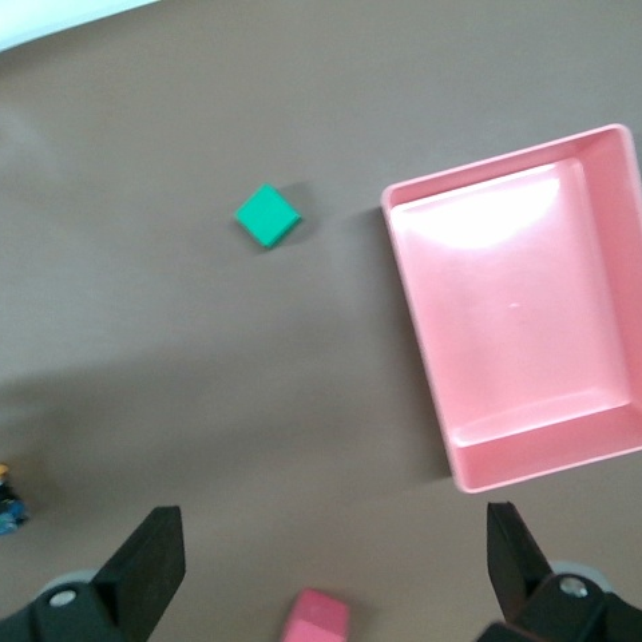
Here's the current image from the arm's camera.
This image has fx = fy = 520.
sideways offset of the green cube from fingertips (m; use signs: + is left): 0.094
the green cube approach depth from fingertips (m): 0.400
